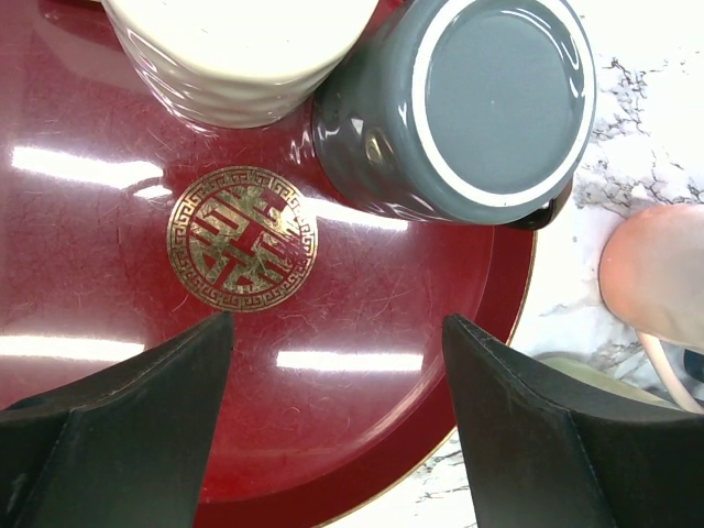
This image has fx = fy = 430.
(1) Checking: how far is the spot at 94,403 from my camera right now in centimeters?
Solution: Approximately 7.5 centimetres
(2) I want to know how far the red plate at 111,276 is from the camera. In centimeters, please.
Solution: Approximately 19.1 centimetres
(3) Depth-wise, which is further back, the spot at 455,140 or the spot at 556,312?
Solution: The spot at 556,312
